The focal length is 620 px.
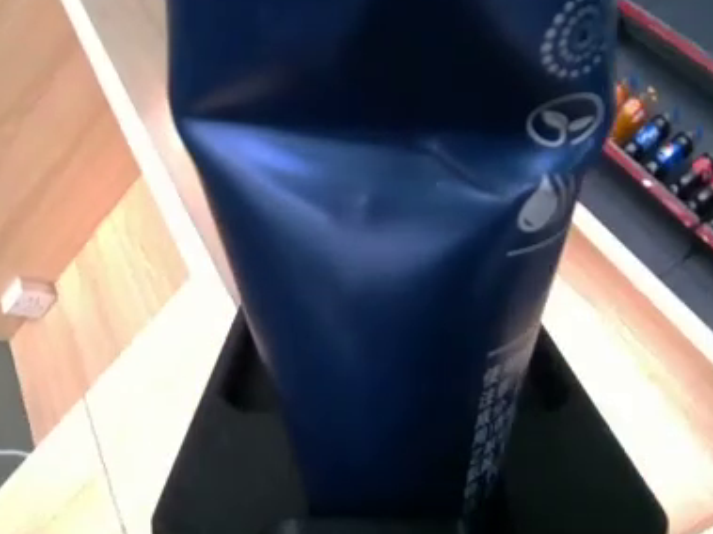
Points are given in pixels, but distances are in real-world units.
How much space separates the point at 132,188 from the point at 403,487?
1.38m

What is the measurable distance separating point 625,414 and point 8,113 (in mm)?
1097

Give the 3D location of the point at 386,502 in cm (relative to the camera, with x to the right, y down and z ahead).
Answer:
(0.3, 2.5, 6.7)

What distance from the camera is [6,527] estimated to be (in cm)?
43.5

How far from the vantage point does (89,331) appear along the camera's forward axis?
1.33 m

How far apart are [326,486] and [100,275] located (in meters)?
1.40

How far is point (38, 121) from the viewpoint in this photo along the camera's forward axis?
1.12m

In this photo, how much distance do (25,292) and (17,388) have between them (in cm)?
24.0

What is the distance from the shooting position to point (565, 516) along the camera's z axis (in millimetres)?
70

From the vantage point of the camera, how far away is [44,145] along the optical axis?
116.5 centimetres

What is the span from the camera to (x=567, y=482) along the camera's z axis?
0.243 ft

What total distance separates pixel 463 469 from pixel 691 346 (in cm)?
64.5

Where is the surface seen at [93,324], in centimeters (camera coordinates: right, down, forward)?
(-57.1, 12.4, 132.6)

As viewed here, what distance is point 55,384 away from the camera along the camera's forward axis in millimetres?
1362

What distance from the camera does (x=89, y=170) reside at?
4.123 feet

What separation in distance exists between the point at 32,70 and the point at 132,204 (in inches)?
14.10

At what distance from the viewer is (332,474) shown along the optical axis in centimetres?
6.6

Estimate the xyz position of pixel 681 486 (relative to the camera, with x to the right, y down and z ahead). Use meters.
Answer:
(0.337, 0.227, 0.664)
